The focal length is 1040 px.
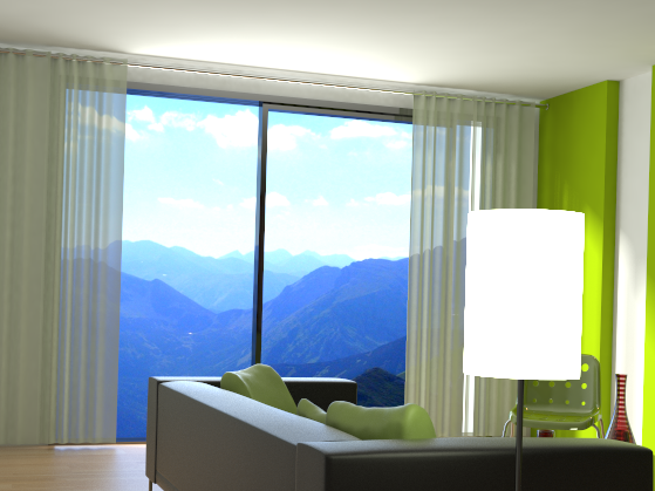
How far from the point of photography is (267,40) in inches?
258

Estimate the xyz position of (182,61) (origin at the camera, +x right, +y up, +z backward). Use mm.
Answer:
(-1000, 1262, -7201)

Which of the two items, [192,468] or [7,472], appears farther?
[7,472]

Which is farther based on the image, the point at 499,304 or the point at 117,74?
the point at 117,74

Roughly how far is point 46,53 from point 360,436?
4546mm

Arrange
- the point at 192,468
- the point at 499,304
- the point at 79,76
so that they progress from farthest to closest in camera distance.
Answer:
the point at 79,76, the point at 192,468, the point at 499,304

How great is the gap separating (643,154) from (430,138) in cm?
154

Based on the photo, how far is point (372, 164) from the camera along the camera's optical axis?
13.9 metres

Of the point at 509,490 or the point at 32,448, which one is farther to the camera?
the point at 32,448

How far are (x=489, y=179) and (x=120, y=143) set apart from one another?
279 centimetres

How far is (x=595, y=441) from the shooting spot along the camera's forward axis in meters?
3.03

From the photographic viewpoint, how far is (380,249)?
13779 millimetres

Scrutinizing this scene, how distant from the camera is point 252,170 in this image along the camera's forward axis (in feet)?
45.2

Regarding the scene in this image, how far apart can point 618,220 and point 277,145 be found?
7.11 metres

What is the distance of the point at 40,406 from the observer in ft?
22.2

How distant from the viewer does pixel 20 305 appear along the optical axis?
670 centimetres

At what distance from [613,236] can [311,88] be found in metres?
2.41

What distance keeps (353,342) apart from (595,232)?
6629 mm

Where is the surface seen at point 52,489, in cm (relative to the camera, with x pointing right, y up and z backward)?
(-143, -126, -531)

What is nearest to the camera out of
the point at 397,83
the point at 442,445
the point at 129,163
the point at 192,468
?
the point at 442,445

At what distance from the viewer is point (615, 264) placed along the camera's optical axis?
7371mm

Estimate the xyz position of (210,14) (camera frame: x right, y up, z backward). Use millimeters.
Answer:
(-671, 1318, -6005)

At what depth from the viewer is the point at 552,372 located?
7.93 feet
